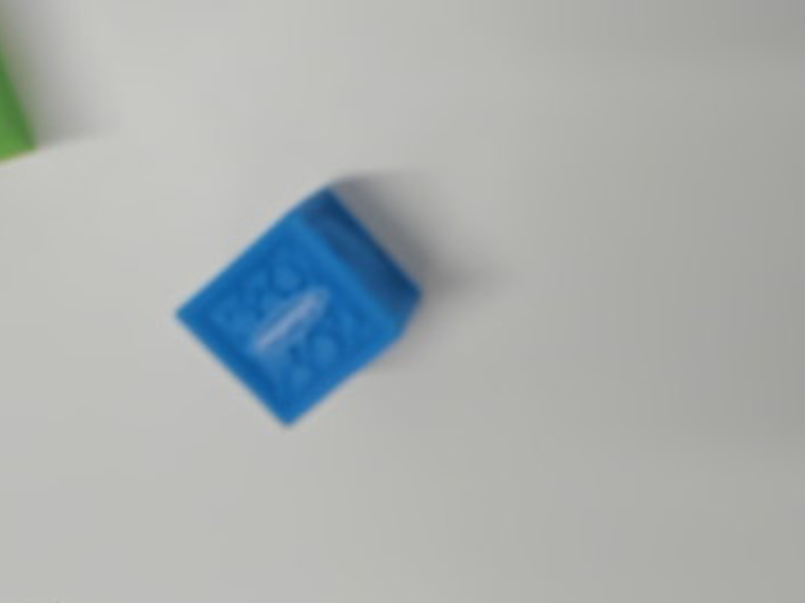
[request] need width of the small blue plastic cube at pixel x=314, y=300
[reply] About 2.6 inches.
